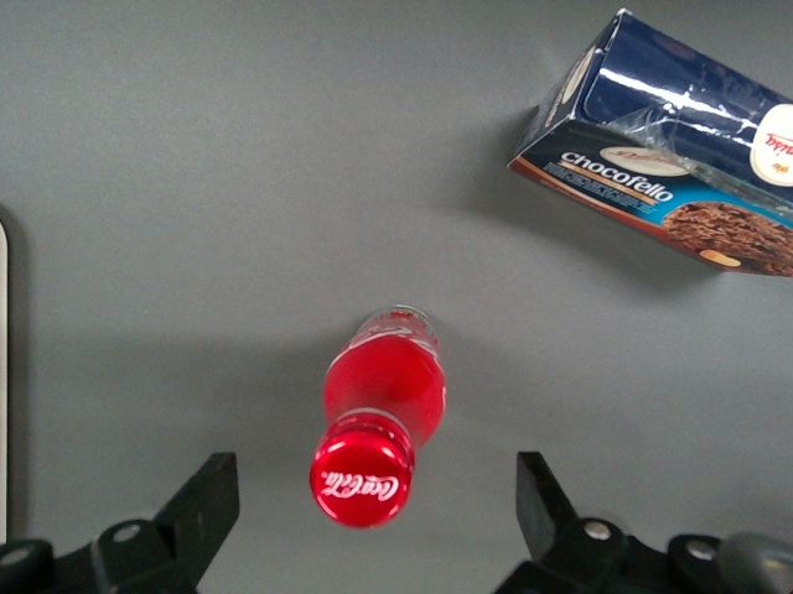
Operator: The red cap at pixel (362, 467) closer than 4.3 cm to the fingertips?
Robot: Yes
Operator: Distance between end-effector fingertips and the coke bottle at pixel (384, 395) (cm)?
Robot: 2.3
